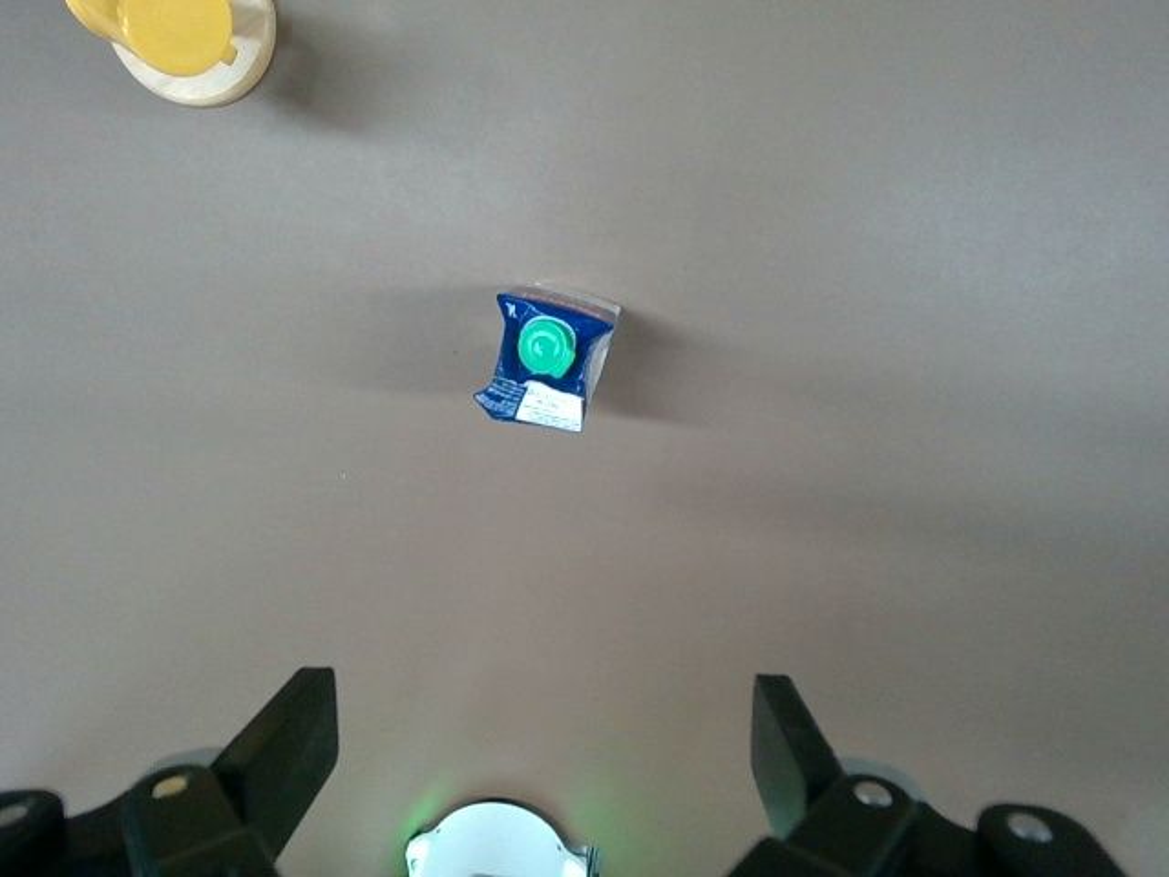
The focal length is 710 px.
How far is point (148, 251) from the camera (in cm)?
60.3
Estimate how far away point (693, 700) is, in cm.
68.3
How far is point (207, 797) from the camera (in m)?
0.102
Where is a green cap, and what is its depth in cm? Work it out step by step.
Location: (545, 337)
Endpoints: (547, 316), (547, 373)
Span in pixels = 373 − 316 = 57 px
Actual span ≈ 3.2 cm
Depth = focal length × actual span / span in pixels = 710 × 3.2 / 57 = 39.9 cm
